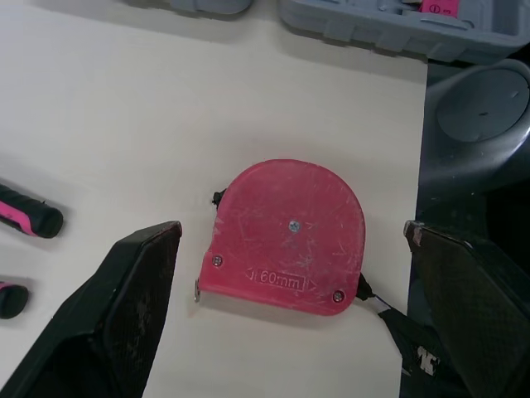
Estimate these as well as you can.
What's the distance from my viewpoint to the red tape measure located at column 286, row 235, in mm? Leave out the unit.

124

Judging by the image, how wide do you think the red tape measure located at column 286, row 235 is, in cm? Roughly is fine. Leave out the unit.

6

